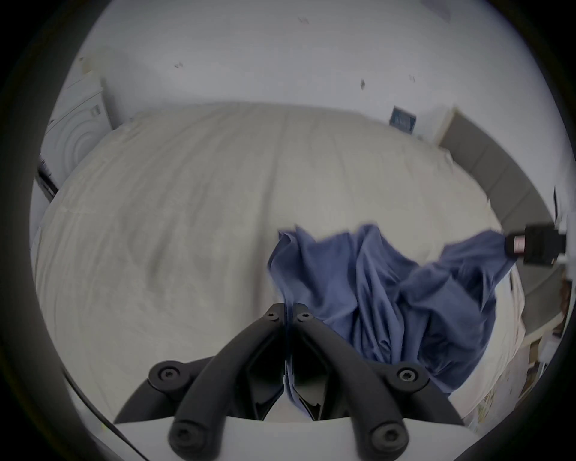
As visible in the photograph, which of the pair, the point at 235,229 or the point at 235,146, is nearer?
the point at 235,229

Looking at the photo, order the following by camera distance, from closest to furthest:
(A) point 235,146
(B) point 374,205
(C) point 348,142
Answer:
(B) point 374,205
(A) point 235,146
(C) point 348,142

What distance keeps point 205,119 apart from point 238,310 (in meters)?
0.645

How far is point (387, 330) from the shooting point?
6.16 inches

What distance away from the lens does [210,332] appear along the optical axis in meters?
0.163

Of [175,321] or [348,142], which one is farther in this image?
[348,142]

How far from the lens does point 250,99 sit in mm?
705

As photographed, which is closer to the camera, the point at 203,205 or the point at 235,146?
the point at 203,205

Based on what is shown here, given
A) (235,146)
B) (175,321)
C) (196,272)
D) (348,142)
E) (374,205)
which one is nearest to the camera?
(175,321)

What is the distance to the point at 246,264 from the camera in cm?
21.7

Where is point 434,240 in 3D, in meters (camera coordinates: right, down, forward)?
(0.325, 0.022, 0.288)

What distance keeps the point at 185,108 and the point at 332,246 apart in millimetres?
946

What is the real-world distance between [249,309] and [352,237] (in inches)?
7.03

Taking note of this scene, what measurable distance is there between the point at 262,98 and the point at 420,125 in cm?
94.2

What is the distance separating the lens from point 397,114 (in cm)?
68.9

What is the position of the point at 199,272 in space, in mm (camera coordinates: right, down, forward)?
(-118, 54, 200)

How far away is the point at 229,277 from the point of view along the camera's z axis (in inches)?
8.02

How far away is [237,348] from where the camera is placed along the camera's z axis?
0.059 metres

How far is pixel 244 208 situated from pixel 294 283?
5.60 inches

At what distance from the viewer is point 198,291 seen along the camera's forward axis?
0.186 meters

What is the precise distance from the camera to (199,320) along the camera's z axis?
16.8 centimetres

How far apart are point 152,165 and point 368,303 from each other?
20.47 inches

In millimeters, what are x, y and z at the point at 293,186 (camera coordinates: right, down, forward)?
(9, -84, 312)
